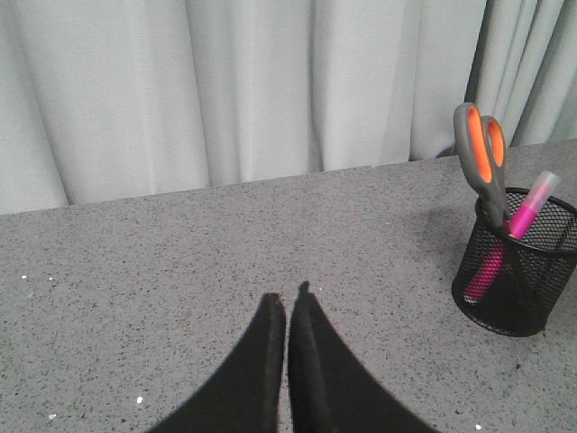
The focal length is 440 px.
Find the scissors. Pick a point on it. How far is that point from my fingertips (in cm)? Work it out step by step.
Where the fingertips would meet: pixel (287, 325), depth ≈ 11.6 cm
Scissors: pixel (480, 140), depth ≈ 35.6 cm
Forward = object depth - fingertip depth = 35.6 - 11.6 = 24.0 cm
Right of the fingertips ≈ 15.2 cm
Down from the fingertips ≈ -7.9 cm
Straight-line distance = √(forward² + right² + down²) = √(24.0² + 15.2² + (-7.9)²) = 29.5 cm
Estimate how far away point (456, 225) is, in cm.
50.6
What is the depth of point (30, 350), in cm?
34.2
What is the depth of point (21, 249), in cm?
43.4
